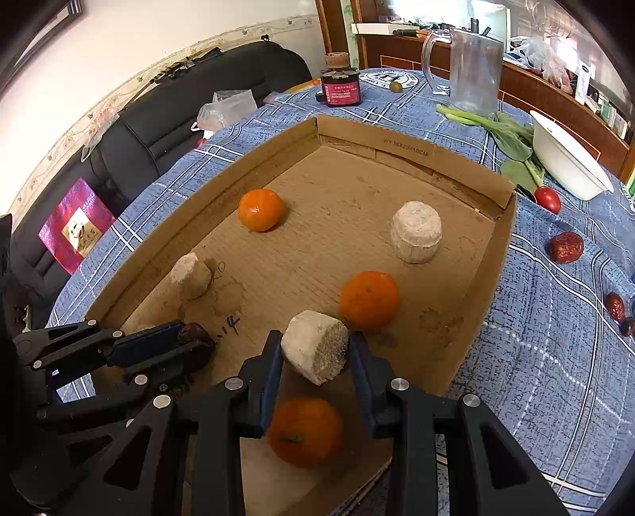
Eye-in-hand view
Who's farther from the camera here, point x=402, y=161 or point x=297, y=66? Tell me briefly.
My answer is point x=297, y=66.
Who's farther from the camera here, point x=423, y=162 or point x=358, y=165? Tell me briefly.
My answer is point x=358, y=165.
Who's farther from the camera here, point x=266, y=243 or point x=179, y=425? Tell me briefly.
My answer is point x=266, y=243.
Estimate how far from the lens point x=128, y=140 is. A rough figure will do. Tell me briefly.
661 mm.
